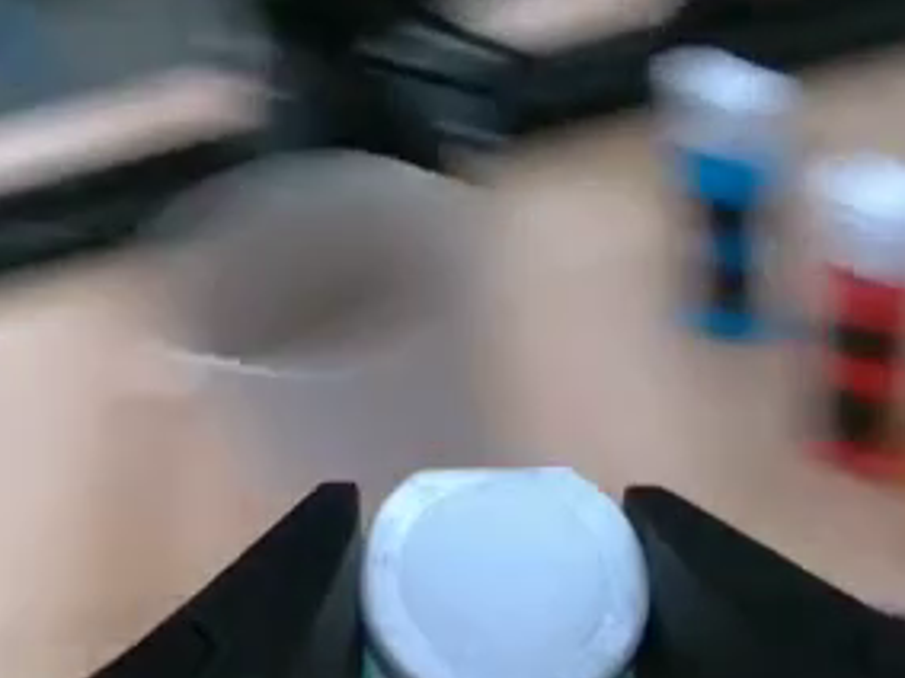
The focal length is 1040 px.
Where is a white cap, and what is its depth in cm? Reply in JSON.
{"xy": [503, 554], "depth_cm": 9.3}
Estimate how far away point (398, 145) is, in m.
0.498
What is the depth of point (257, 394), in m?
0.247
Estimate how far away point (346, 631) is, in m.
0.089
